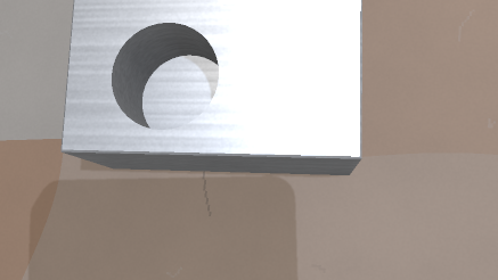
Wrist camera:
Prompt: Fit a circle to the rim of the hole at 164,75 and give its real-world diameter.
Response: about 1.0 inches

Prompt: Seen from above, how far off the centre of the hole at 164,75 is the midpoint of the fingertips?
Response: about 2.3 inches

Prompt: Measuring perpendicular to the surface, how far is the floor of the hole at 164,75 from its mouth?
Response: about 1.0 inches

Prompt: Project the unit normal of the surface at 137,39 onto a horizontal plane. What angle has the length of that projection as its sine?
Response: about 89 deg

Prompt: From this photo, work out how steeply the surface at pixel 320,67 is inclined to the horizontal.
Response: about 0 deg

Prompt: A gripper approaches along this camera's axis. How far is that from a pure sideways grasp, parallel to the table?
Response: about 79 deg

